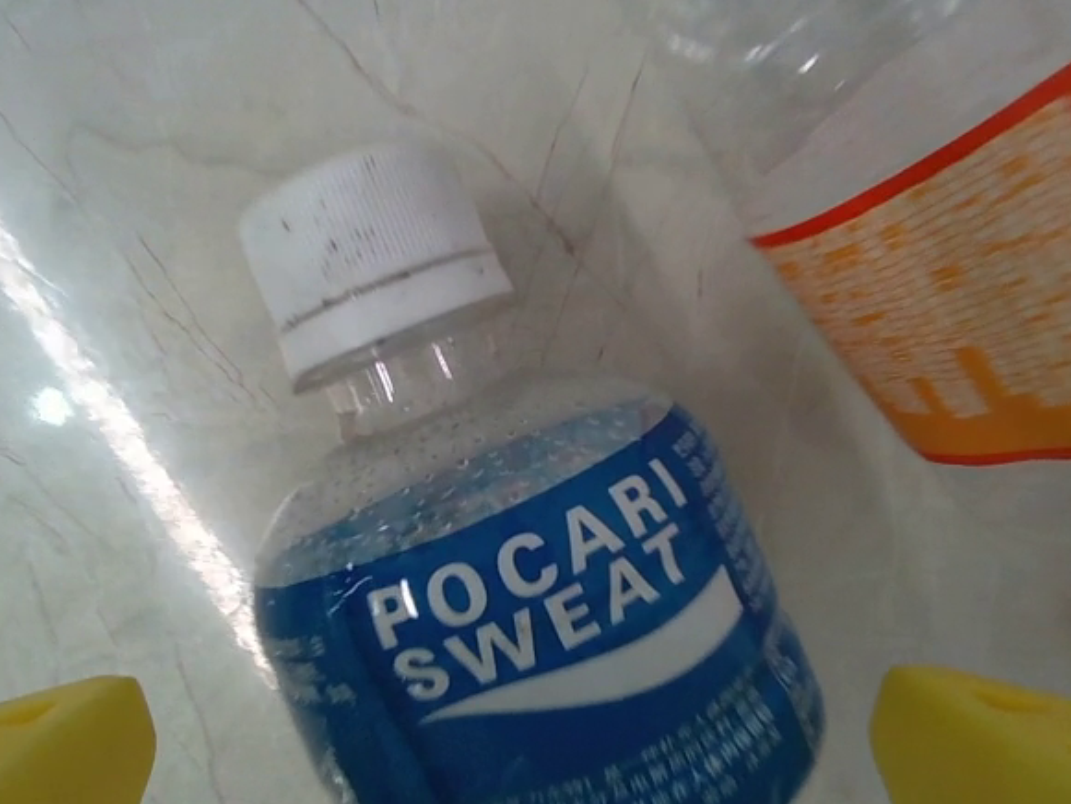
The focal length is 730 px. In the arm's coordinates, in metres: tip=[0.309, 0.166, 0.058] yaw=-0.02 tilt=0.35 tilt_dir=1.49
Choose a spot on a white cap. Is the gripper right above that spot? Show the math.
White cap: pixel (378, 260)
Spot straight below the gripper: (508, 711)
Error right in the picture ≈ -0.014 m
Error up in the picture ≈ 0.056 m
Picture right, in the arm's axes = (cos(yaw), sin(yaw)) = (cos(-0.02), sin(-0.02)) = (1.000, -0.020)
Picture up, in the arm's axes = (-sin(yaw), cos(yaw)) = (0.020, 1.000)
Move = error right × picture right + error up × picture up = -0.014 × (1.000, -0.020) + 0.056 × (0.020, 1.000) = (-0.013, 0.056) m
Target = tip + move = (0.309, 0.166) + (-0.013, 0.056) = (0.296, 0.222) m
Length of the move = √((-0.013)² + 0.056²) = 0.057 m
Lined up (within 0.02 m)? 0.057 ≥ 0.02, so no
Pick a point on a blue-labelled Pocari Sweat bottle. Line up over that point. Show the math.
Blue-labelled Pocari Sweat bottle: pixel (542, 622)
Spot straight below the gripper: (508, 711)
Error right in the picture ≈ 0.003 m
Error up in the picture ≈ 0.020 m
Picture right, in the arm's axes = (cos(yaw), sin(yaw)) = (cos(-0.02), sin(-0.02)) = (1.000, -0.020)
Picture up, in the arm's axes = (-sin(yaw), cos(yaw)) = (0.020, 1.000)
Move = error right × picture right + error up × picture up = 0.003 × (1.000, -0.020) + 0.020 × (0.020, 1.000) = (0.003, 0.020) m
Target = tip + move = (0.309, 0.166) + (0.003, 0.020) = (0.312, 0.186) m
Length of the move = √(0.003² + 0.020²) = 0.02022 m
Lined up before moving (within 0.02 m)? 0.02022 ≥ 0.02, so no
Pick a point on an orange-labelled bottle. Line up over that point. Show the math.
Orange-labelled bottle: pixel (948, 270)
Spot straight below the gripper: (508, 711)
Error right in the picture ≈ 0.048 m
Error up in the picture ≈ 0.054 m
Picture right, in the arm's axes = (cos(yaw), sin(yaw)) = (cos(-0.02), sin(-0.02)) = (1.000, -0.020)
Picture up, in the arm's axes = (-sin(yaw), cos(yaw)) = (0.020, 1.000)
Move = error right × picture right + error up × picture up = 0.048 × (1.000, -0.020) + 0.054 × (0.020, 1.000) = (0.049, 0.053) m
Target = tip + move = (0.309, 0.166) + (0.049, 0.053) = (0.358, 0.219) m
Length of the move = √(0.049² + 0.053²) = 0.072 m
Lined up before moving (within 0.02 m)? 0.072 ≥ 0.02, so no
